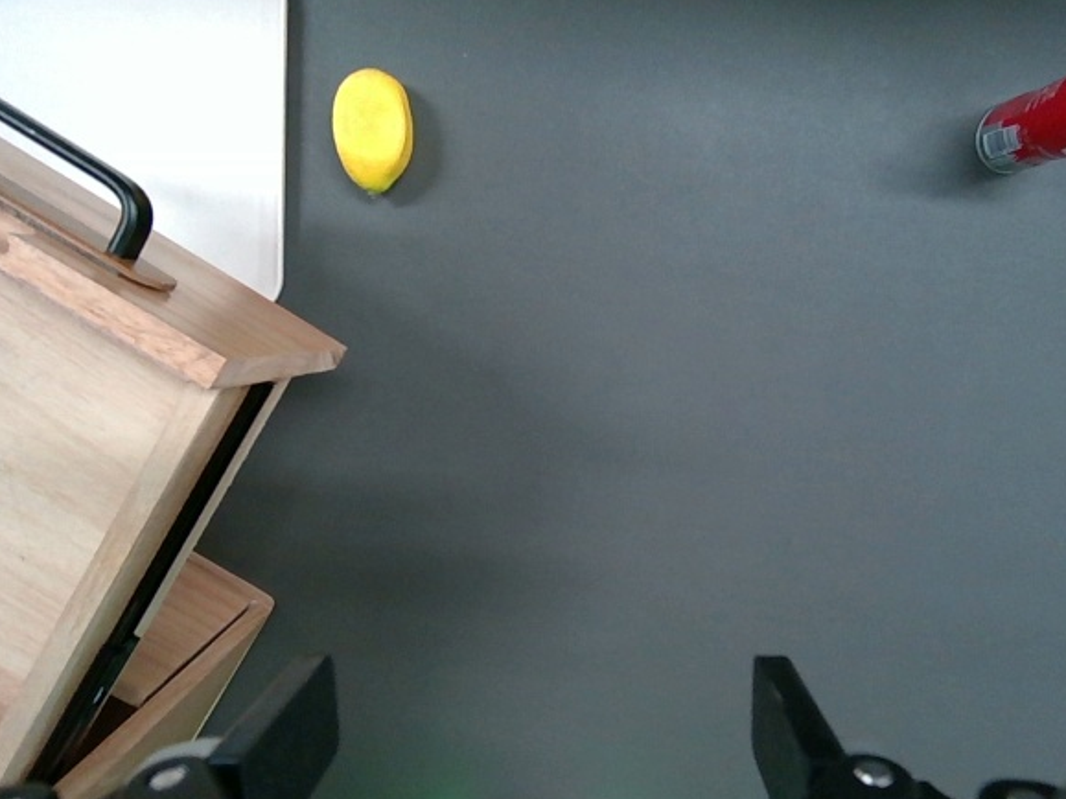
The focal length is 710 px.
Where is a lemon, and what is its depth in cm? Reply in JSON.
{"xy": [370, 113], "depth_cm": 50.5}
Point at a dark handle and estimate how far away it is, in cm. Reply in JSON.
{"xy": [133, 231], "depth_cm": 30.7}
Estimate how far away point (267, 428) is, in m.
0.59
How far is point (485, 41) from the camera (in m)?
0.53
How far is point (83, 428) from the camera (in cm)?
36.5
